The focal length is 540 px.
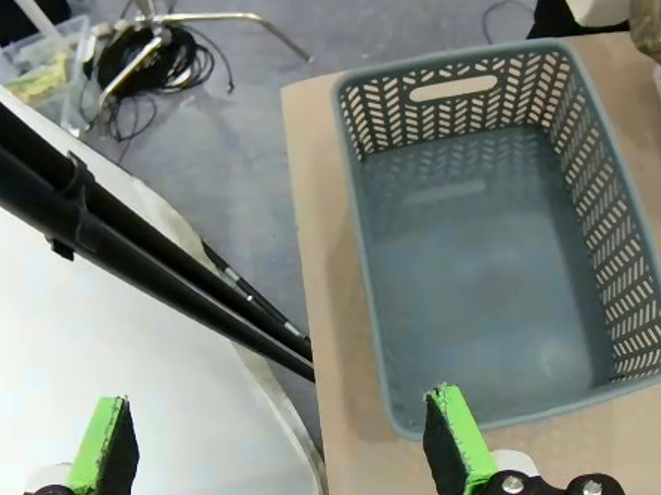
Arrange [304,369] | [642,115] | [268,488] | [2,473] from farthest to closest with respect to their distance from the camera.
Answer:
[268,488] → [304,369] → [642,115] → [2,473]

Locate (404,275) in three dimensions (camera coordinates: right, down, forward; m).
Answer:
(0.070, 0.027, 0.509)

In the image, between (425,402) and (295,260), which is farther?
(295,260)

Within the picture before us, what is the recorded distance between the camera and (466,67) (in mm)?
454

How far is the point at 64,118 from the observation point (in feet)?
5.471

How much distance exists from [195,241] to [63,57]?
3.287 feet

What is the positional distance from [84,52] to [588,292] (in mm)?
1934

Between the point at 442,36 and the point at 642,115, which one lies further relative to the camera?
the point at 442,36

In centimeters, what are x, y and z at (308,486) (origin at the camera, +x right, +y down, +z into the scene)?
(-4.6, 54.8, 115.6)

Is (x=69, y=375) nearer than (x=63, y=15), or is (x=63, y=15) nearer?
(x=69, y=375)

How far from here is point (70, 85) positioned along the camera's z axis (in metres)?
1.716

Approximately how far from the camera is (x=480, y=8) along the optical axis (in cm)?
170.2

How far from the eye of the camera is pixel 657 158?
0.509 metres

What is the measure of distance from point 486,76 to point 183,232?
1218 mm

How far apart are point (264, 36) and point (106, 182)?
0.822 m

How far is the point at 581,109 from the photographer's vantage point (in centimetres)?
42.9

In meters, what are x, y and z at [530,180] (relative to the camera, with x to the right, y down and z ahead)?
(0.202, -0.067, 0.519)

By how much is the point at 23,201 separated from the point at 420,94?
0.363 metres

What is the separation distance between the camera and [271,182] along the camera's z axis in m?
1.611

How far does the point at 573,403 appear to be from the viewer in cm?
33.6

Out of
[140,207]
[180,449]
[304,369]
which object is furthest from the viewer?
[140,207]

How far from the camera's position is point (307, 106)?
1.970ft

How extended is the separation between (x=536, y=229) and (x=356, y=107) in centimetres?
20.9
